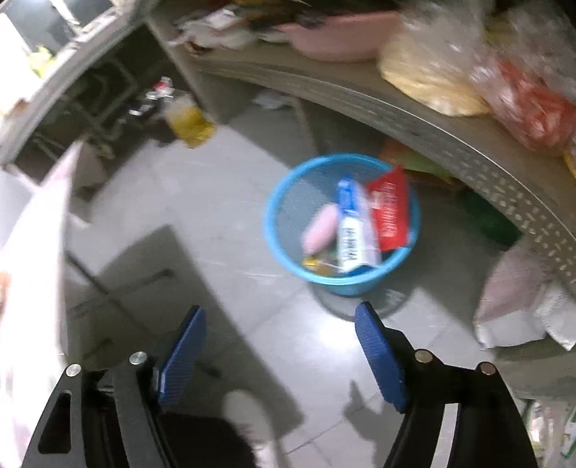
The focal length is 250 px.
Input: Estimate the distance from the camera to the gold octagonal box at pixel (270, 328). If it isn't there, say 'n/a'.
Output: n/a
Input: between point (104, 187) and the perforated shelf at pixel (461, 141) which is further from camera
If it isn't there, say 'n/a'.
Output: point (104, 187)
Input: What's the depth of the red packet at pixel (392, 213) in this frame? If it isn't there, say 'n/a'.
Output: 36.0 cm
